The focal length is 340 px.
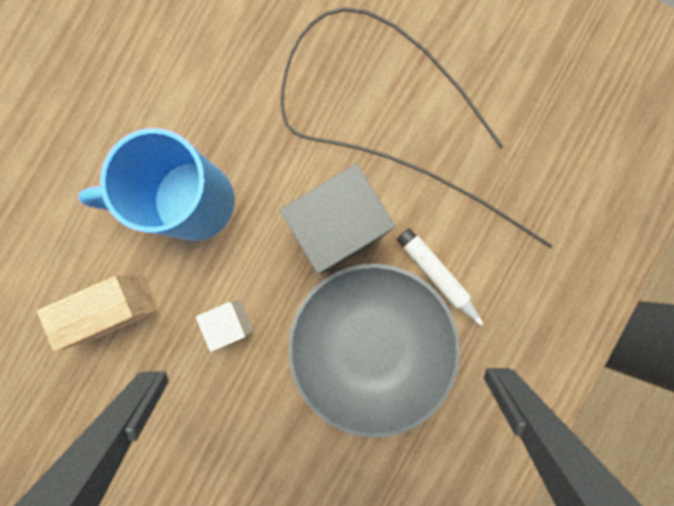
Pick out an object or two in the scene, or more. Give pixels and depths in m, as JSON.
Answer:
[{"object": "block", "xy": [337, 219], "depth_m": 0.248}, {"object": "bowl", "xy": [373, 350], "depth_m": 0.324}, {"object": "mug", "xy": [163, 187], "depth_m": 0.334}, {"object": "marker", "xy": [437, 273], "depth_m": 0.315}, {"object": "cube", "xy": [224, 324], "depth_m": 0.299}]

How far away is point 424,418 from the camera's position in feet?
0.95

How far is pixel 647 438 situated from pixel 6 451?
1.68m

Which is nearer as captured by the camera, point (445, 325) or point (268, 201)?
point (445, 325)

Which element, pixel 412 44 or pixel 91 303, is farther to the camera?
pixel 412 44

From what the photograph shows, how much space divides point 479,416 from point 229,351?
24.5cm

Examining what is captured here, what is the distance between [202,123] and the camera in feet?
1.12

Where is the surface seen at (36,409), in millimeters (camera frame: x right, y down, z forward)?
(-291, 151, 327)

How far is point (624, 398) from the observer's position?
3.891 feet

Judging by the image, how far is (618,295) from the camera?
12.98 inches

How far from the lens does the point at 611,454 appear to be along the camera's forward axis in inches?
46.33

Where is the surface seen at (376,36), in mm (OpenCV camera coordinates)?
(39, -214, 344)

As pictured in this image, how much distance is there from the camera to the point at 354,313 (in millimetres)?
326

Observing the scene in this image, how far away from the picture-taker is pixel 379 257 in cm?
33.3

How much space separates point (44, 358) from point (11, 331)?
0.04m

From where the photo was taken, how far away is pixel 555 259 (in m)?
0.33

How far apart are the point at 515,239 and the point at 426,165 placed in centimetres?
11.2

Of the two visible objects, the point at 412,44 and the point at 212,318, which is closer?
the point at 212,318
